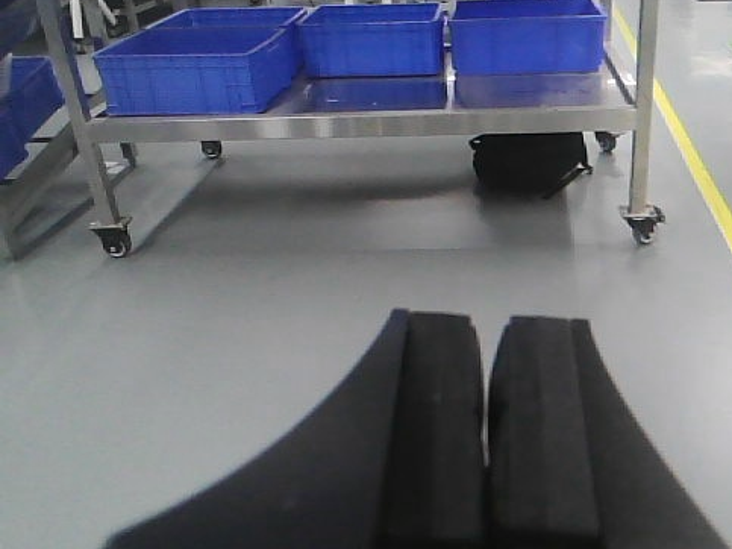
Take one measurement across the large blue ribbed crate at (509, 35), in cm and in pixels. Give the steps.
Real size ≈ 43.9 cm
Endpoints: (452, 37), (604, 34)
Size in pixels = sqrt((604 - 452)^2 + (37 - 34)^2) = 152 px
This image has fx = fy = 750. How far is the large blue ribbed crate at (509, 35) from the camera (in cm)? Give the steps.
Depth = focal length * real size / size in pixels = 750 * 43.9 / 152 = 216.6 cm
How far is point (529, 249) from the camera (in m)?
2.009
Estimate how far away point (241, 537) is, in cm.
6.6
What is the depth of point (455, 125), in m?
1.885
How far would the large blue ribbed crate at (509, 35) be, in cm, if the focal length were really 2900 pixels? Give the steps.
Depth = focal length * real size / size in pixels = 2900 * 43.9 / 152 = 837.6 cm
